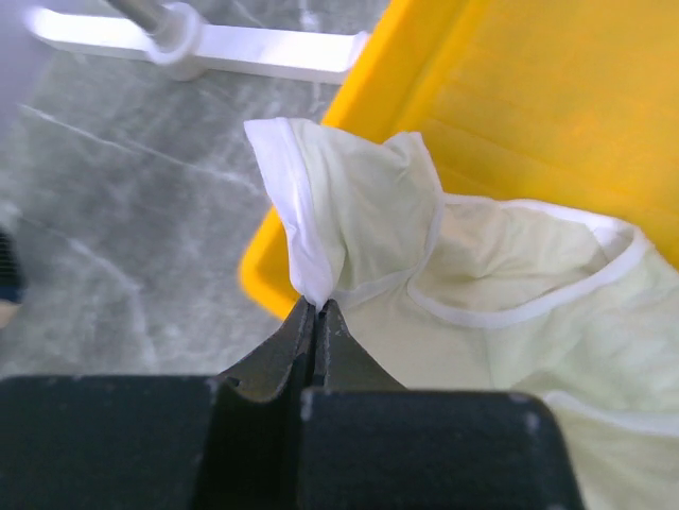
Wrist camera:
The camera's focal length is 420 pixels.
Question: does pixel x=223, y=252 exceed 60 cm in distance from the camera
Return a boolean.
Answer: false

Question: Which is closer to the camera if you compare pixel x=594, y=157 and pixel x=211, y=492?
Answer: Of pixel x=594, y=157 and pixel x=211, y=492, the shallower in depth is pixel x=211, y=492.

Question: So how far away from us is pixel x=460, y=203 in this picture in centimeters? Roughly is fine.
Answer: In camera coordinates, pixel x=460, y=203 has a depth of 25 cm.

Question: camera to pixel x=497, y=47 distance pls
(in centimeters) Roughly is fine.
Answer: Looking through the camera, pixel x=497, y=47 is about 28 cm away.

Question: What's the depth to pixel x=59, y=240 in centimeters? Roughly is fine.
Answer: The depth at pixel x=59, y=240 is 39 cm.

